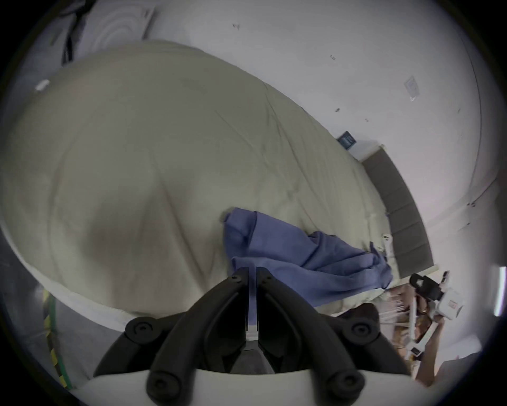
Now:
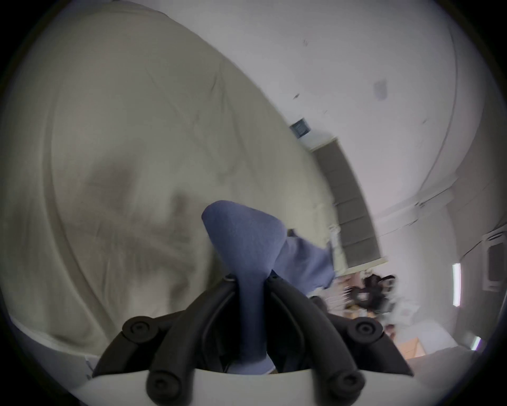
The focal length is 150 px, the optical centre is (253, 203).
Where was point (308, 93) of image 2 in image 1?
[347, 106]
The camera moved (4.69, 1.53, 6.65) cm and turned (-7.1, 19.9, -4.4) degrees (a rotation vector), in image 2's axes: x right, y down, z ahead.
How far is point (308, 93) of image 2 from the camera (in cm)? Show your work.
Match in image 1: (347, 106)
Lens distortion: too large to triangulate
Estimated depth ~ 90.9 cm
